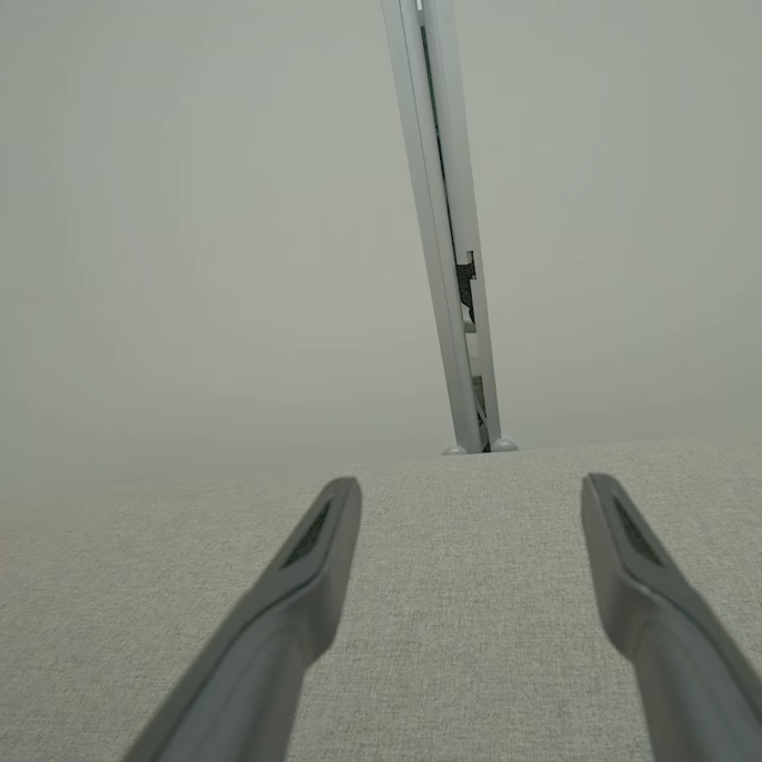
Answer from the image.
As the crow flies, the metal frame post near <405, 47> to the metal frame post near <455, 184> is 14.6cm.
